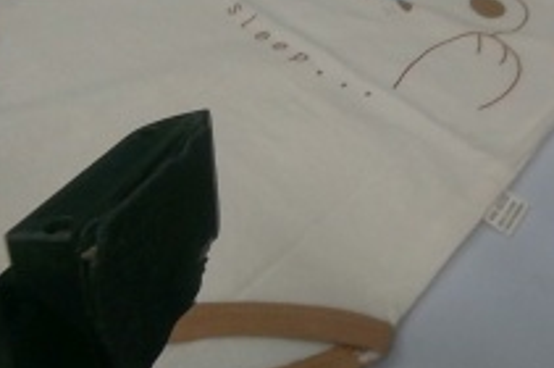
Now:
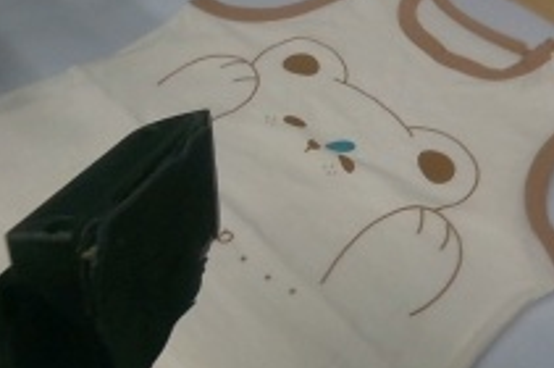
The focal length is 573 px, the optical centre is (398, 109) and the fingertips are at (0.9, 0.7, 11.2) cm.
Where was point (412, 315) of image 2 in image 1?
[481, 108]
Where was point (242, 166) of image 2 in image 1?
[308, 10]
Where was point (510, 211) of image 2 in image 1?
out of view
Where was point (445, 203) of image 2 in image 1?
[499, 31]
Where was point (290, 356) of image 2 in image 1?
[373, 137]
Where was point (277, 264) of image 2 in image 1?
[350, 75]
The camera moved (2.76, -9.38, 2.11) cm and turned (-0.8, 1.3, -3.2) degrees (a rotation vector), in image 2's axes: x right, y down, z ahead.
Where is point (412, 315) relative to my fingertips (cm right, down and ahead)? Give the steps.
Same point in image 1: (481, 108)
Lens distortion: small
With the camera's turn undone = (481, 108) rotated by (0.8, -1.3, 3.2) degrees = (468, 104)
Shift in y = 104 - 315 = -211 px
Pixels from centre = 104 - 109 = -5 px
Depth = (focal length * move down - pixels from centre * move ahead) / shift = (573 * (-9.38) - (-5) * 2.11) / (-211) = (-5374.74 - (-10.55)) / (-211) = -5364.19 / (-211) = 25.4 cm
Right of the camera = (x - centre x) * depth / focal length = (412 - 398) * 25.4 / 573 = 0.6 cm
Down from the camera = (y - centre y) * depth / focal length = (315 - 109) * 25.4 / 573 = 9.1 cm
From the fingertips = (right, down, depth) - fingertips = (0.6, 9.1, 25.4) - (0.9, 0.7, 11.2) = (-0.3, 8.4, 14.2) cm
If I closed now, would that point be between the fingertips? no
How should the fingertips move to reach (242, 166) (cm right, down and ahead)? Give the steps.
Same point in image 1: (308, 10)
Lens distortion: small
With the camera's turn undone = (308, 10) rotated by (0.8, -1.3, 3.2) degrees = (300, -4)
Shift in y = -4 - 166 = -170 px
Pixels from centre = -4 - 109 = -113 px
Depth = (focal length * move down - pixels from centre * move ahead) / shift = (573 * (-9.38) - (-113) * 2.11) / (-170) = (-5374.74 - (-238.43)) / (-170) = -5136.31 / (-170) = 30.2 cm
Right of the camera = (x - centre x) * depth / focal length = (242 - 398) * 30.2 / 573 = -8.2 cm
Down from the camera = (y - centre y) * depth / focal length = (166 - 109) * 30.2 / 573 = 3.0 cm
From the fingertips = (right, down, depth) - fingertips = (-8.2, 3.0, 30.2) - (0.9, 0.7, 11.2) = (-9.1, 2.3, 19.0) cm
If I closed now, would that point be between the fingertips? no
